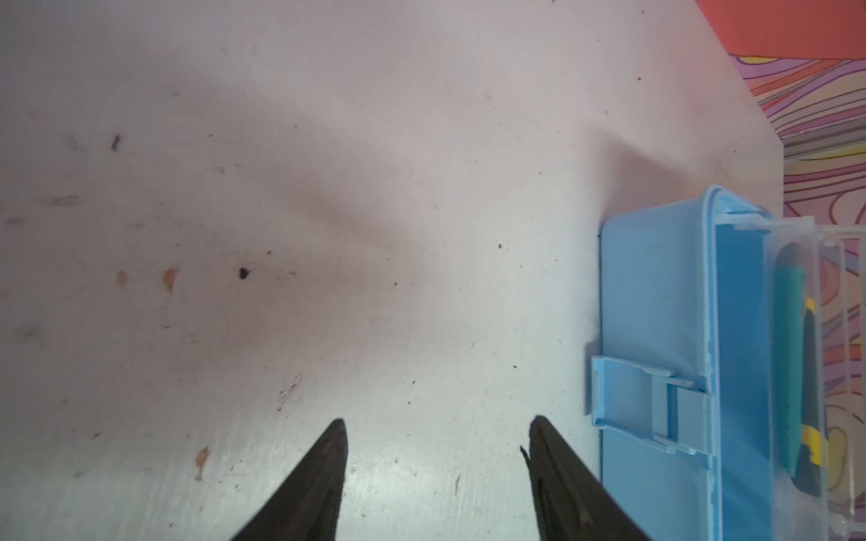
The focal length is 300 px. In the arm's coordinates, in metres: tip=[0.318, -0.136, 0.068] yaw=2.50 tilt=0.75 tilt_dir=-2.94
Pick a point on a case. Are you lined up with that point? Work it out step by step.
Case: pixel (656, 304)
Going straight down, the gripper lands at: (367, 387)
Error right in the picture ≈ 0.183 m
Error up in the picture ≈ 0.034 m
Picture right, in the arm's axes = (cos(yaw), sin(yaw)) = (cos(2.50), sin(2.50)) = (-0.801, 0.598)
Picture up, in the arm's axes = (-sin(yaw), cos(yaw)) = (-0.598, -0.801)
Move = error right · picture right + error up · picture up = 0.183 · (-0.801, 0.598) + 0.034 · (-0.598, -0.801) = (-0.167, 0.082) m
Target = tip + move = (0.318, -0.136) + (-0.167, 0.082) = (0.151, -0.054) m
Length of the move = √((-0.167)² + 0.082²) = 0.186 m
Lined up (within 0.02 m)? 0.186 ≥ 0.02, so no
